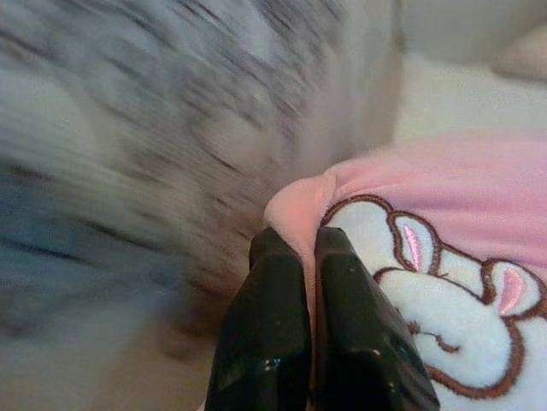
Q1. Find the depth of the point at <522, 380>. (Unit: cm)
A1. That's 7.8cm.

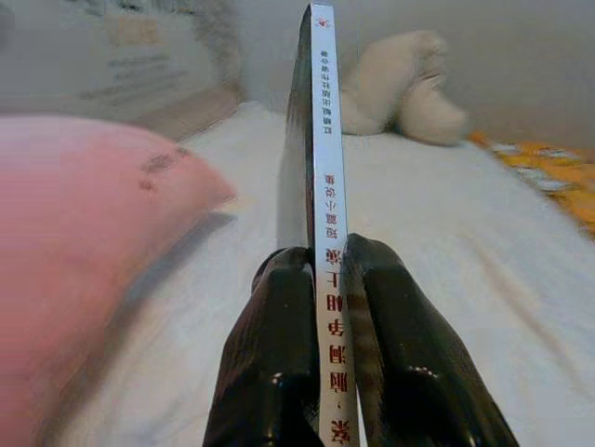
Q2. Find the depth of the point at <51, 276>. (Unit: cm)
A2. That's 23.1cm.

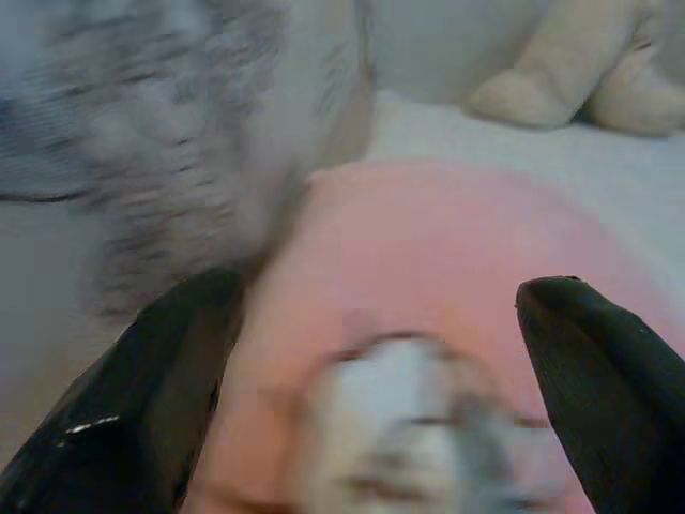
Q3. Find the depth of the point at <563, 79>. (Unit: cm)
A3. That's 95.6cm.

